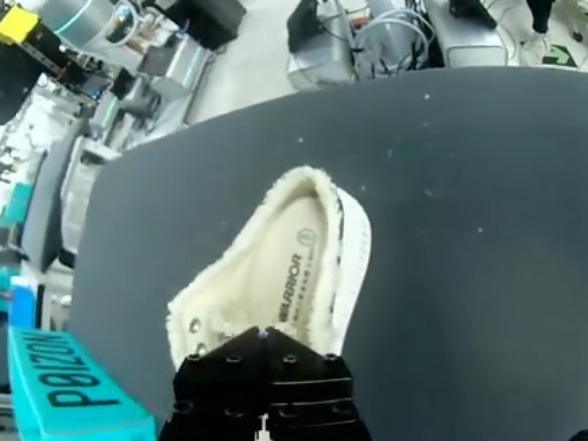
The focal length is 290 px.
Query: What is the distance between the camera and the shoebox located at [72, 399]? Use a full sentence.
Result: From where the picture was taken, the shoebox located at [72, 399] is about 0.224 m away.
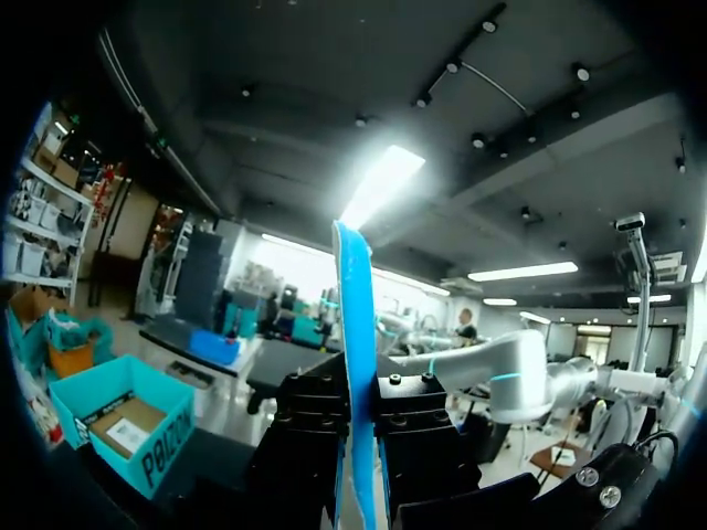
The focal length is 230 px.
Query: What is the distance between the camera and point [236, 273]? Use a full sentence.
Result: From where the picture was taken, point [236, 273] is about 4.646 m away.
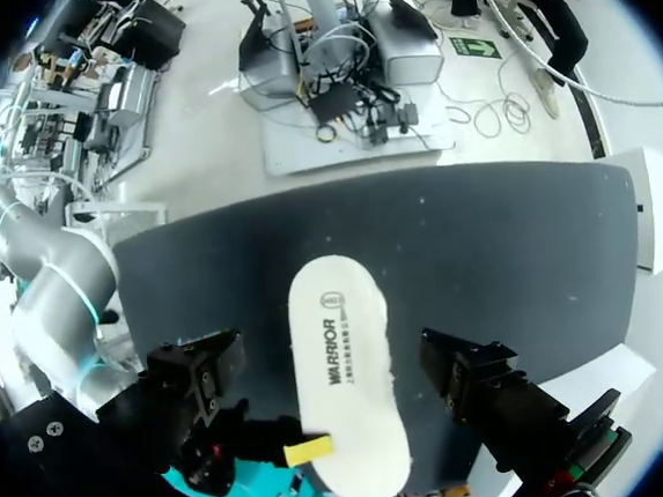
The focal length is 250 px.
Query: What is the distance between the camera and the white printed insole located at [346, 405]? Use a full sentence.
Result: From where the picture was taken, the white printed insole located at [346, 405] is about 0.157 m away.
